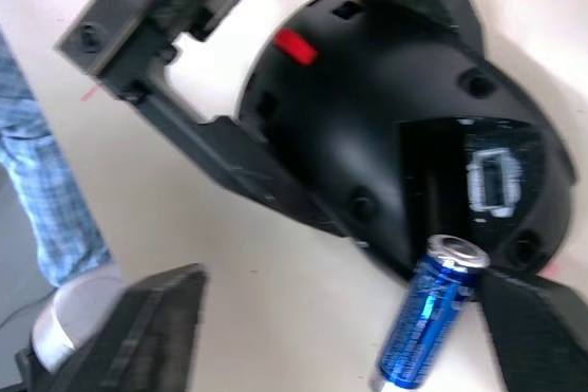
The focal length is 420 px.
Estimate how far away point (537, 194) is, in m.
0.10
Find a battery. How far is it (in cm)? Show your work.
Pixel: (452, 264)
Edges: (401, 308), (446, 333)
Span in pixels = √((446 − 401)² + (333 − 308)²) = 51 px
Real span ≈ 1.2 cm
Depth = focal length × real span / span in pixels = 420 × 1.2 / 51 = 9.9 cm
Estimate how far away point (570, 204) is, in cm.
10.8
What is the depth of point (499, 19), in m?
0.13
